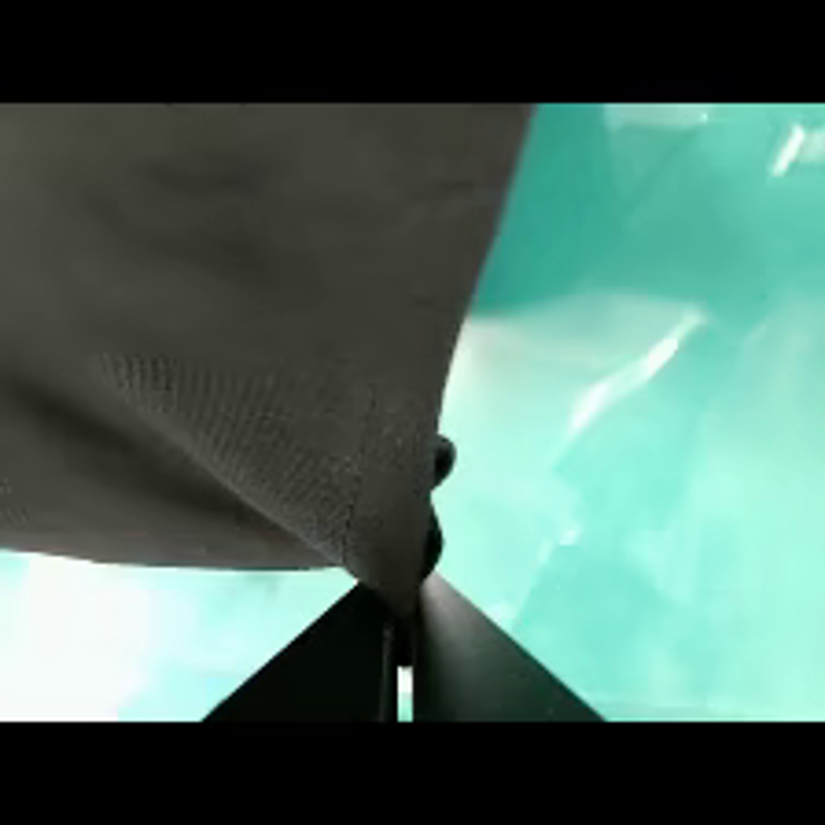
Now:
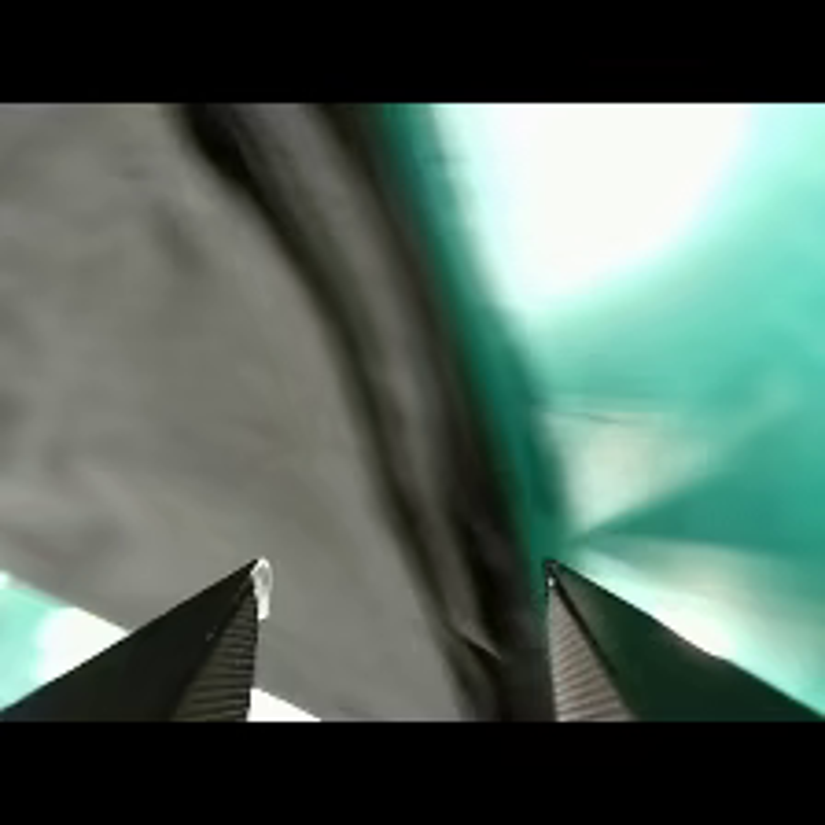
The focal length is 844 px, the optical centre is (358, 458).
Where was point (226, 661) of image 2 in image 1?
on the gripper
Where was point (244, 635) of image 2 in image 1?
on the gripper
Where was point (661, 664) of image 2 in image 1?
on the gripper
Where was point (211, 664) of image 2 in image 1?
on the gripper
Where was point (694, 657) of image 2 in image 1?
on the gripper
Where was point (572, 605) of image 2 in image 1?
on the gripper
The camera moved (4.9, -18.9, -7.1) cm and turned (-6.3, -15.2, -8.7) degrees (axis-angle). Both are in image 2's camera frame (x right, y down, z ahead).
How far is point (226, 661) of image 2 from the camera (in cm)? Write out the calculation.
Match in image 1: it moves with the camera, so can't triangulate
Estimated depth ≈ 13.7 cm
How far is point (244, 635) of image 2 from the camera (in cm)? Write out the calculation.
Match in image 1: it moves with the camera, so can't triangulate
Estimated depth ≈ 14.6 cm
